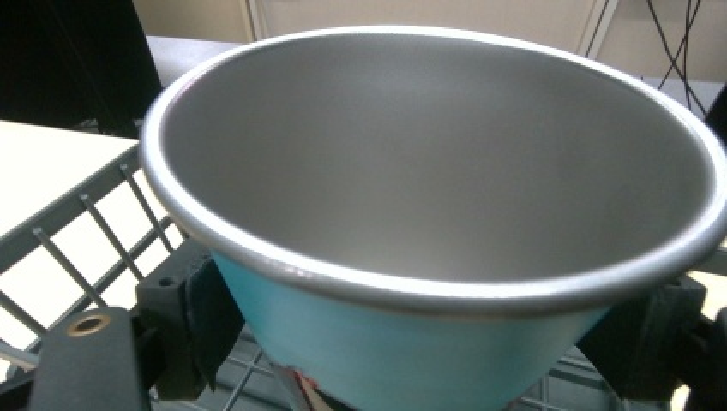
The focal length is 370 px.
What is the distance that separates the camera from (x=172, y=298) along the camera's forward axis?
0.200 feet

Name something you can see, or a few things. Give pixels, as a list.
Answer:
- teal cup (412, 341)

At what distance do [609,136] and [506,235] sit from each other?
0.110 feet

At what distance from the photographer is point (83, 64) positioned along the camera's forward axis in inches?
45.34

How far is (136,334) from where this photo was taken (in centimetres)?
6.3

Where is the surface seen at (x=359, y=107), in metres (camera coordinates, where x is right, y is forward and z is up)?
(-0.001, 0.092, 0.024)

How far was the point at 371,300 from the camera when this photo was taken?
3.5 cm

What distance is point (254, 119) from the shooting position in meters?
0.078

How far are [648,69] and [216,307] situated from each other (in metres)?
1.516

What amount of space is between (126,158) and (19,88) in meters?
1.377

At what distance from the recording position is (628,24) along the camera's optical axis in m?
1.116

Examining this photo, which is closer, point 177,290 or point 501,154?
point 177,290

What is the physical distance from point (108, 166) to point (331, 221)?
0.109m

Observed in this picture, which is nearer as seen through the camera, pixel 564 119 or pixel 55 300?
pixel 564 119

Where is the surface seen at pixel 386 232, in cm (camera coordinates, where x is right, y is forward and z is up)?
(0.7, 10.8, -0.8)

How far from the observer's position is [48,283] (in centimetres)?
23.8

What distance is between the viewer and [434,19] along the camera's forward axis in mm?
1219

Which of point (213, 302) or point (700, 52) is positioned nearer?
point (213, 302)
